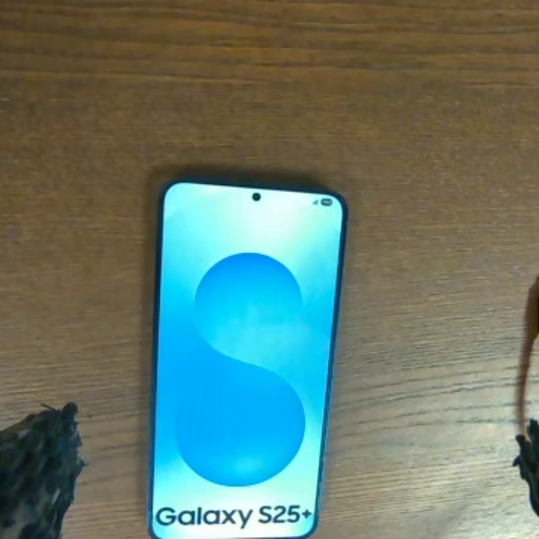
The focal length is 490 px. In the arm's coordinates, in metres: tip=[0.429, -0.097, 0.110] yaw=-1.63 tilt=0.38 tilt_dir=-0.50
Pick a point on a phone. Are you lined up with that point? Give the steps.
Phone: at (250, 360)
Going straight down, the gripper lands at: (264, 319)
Offset right in the picture ≈ -0.006 m
Offset up in the picture ≈ -0.017 m
Picture right, in the arm's axes = (cos(yaw), sin(yaw)) = (cos(-1.63), sin(-1.63)) = (-0.059, -0.998)
Picture up, in the arm's axes = (-sin(yaw), cos(yaw)) = (0.998, -0.059)
Move = offset right · picture right + offset up · picture up = -0.006 · (-0.059, -0.998) + (-0.017) · (0.998, -0.059) = (-0.017, 0.007) m
Target = tip + move = (0.429, -0.097) + (-0.017, 0.007) = (0.412, -0.090) m
Length of the move = √((-0.017)² + 0.007²) = 0.018 m
Lined up (within 0.02 m)? 0.018 < 0.02, so yes
